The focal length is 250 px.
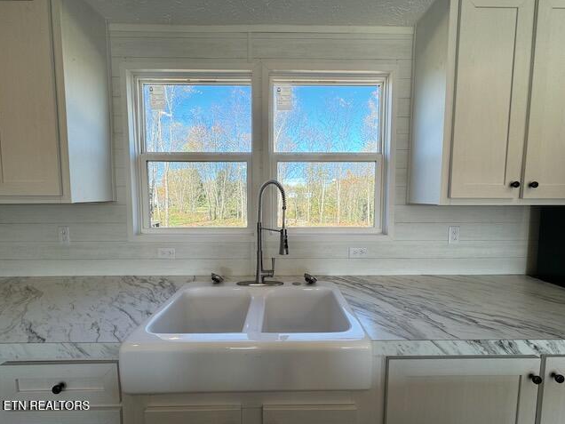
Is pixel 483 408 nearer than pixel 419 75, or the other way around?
pixel 483 408

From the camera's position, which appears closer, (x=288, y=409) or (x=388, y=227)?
(x=288, y=409)

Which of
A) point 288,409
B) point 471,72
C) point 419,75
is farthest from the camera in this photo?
point 419,75

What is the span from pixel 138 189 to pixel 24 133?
552 mm

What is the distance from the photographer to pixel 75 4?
1210 millimetres

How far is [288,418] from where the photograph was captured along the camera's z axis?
33.4 inches

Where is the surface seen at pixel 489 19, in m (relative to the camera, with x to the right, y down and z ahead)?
(0.97, -0.91, 1.16)

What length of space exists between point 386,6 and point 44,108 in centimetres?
176

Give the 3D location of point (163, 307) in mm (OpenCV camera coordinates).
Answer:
(-533, 427, 1113)

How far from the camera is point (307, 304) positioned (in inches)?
52.9

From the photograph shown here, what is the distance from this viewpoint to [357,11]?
1.32 m

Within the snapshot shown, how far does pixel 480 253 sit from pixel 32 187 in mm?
2509

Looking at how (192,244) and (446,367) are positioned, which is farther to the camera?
(192,244)

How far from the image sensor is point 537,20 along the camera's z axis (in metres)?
1.16

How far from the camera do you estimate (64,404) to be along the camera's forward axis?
0.88 m

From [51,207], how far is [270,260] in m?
1.36

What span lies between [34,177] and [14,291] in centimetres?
64

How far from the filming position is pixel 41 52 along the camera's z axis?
1138 mm

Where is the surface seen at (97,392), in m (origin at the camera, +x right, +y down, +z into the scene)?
(-0.66, 0.64, 0.88)

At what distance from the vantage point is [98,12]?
1.34 metres

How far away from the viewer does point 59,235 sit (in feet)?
4.95

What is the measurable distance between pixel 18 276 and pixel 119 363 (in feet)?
4.28

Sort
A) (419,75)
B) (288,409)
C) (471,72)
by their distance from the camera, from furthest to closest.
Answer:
(419,75), (471,72), (288,409)
